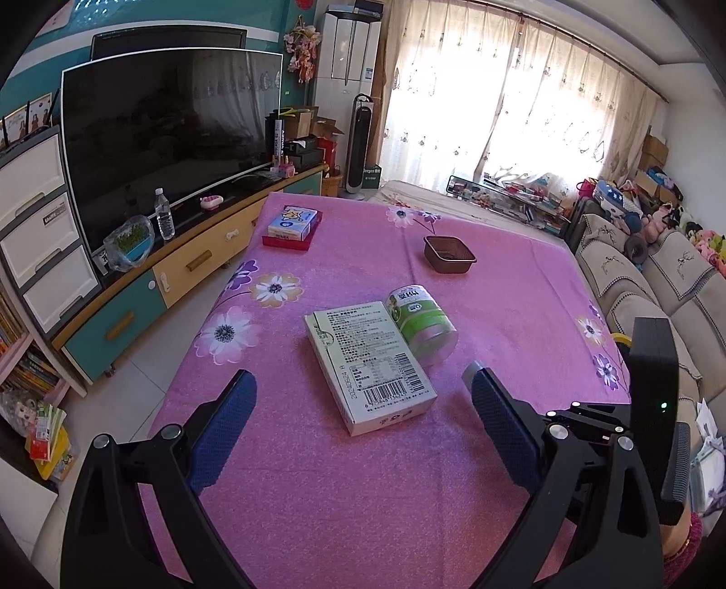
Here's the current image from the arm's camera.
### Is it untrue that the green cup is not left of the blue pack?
no

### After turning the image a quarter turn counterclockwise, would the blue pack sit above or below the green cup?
below

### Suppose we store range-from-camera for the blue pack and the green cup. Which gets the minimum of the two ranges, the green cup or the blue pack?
the green cup

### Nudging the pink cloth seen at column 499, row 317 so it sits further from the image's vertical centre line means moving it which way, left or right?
right

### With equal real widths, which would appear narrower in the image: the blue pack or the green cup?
the blue pack

